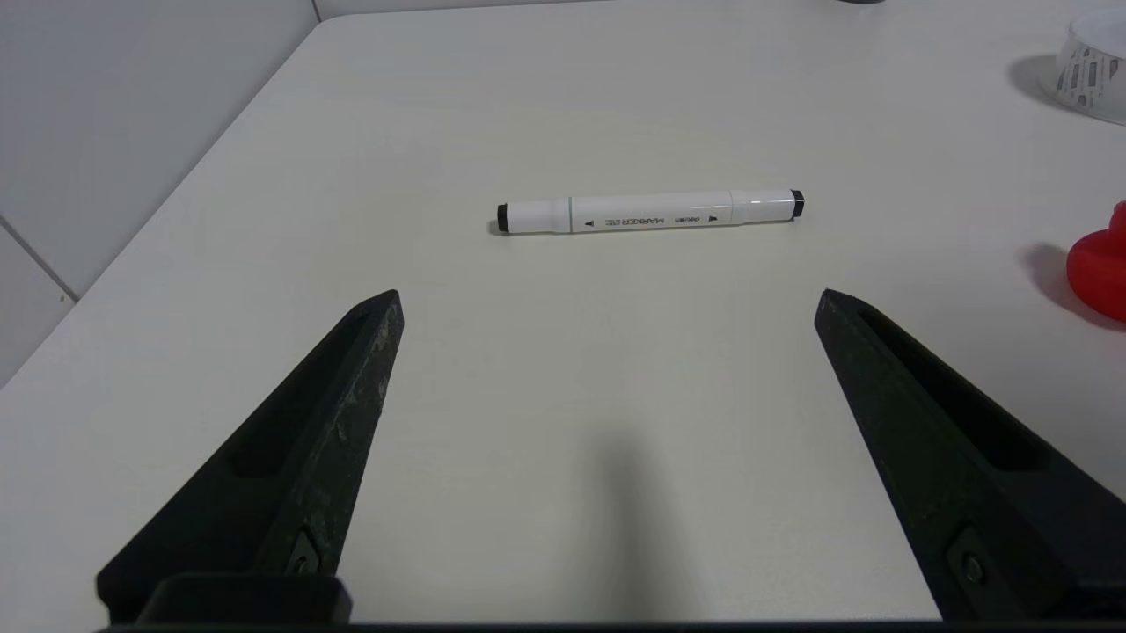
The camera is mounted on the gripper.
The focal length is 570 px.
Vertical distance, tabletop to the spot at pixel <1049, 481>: 4.0 in
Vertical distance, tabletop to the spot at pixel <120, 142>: 1.5 in
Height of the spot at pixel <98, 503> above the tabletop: 0.0 in
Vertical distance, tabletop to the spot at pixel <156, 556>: 4.4 in
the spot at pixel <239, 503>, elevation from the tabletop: 4.3 in
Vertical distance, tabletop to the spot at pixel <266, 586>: 4.5 in
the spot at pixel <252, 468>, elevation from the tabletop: 4.2 in
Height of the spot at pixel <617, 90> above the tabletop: 0.0 in
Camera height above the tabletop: 6.7 in
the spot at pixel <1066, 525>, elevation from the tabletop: 4.1 in
